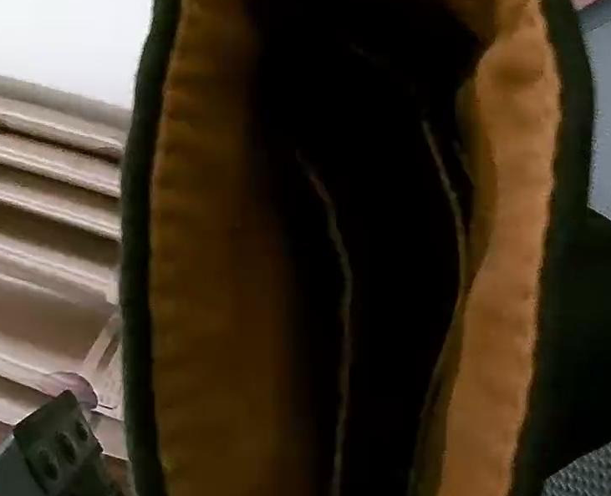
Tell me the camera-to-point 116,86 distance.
101 centimeters
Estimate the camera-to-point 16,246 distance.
101 centimeters
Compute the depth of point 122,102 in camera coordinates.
105 centimeters
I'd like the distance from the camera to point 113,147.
108 centimeters
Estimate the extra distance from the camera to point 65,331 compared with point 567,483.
90 centimeters
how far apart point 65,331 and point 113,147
41 centimeters
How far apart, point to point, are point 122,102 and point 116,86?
5 centimeters
